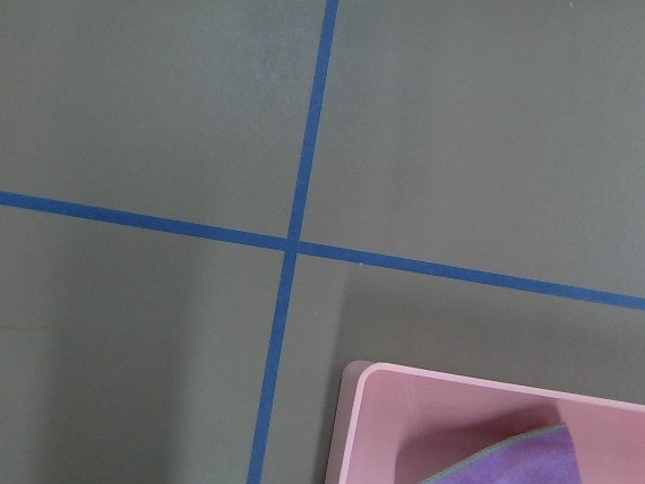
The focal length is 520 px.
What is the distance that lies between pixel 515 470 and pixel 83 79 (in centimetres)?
43.3

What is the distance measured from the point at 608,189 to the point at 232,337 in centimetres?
34.3

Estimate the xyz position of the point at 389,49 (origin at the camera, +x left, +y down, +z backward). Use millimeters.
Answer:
(-56, -162, -440)

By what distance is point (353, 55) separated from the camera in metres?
0.435

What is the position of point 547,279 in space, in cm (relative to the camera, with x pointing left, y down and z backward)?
(-18.9, 3.2, -43.8)

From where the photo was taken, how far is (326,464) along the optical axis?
1.313 ft

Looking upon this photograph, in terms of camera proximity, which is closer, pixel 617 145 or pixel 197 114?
pixel 197 114

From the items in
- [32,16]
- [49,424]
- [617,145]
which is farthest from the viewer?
[617,145]

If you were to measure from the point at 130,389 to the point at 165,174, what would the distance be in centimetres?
16.4

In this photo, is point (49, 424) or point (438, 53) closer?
point (49, 424)

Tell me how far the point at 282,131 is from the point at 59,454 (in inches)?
11.54

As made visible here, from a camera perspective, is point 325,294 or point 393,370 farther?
point 325,294

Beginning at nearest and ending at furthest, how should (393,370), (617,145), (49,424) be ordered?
(393,370)
(49,424)
(617,145)

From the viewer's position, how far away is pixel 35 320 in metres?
0.385

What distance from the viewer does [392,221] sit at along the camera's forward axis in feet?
1.397

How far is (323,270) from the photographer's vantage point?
16.33 inches

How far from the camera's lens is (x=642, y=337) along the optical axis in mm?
444

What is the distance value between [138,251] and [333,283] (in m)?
0.151

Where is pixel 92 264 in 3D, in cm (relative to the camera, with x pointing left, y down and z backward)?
(17.3, 1.7, -39.4)

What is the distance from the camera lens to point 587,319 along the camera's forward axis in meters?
0.440

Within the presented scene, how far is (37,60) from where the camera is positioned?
15.86 inches

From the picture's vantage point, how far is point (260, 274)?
408 mm

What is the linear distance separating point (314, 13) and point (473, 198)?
203mm
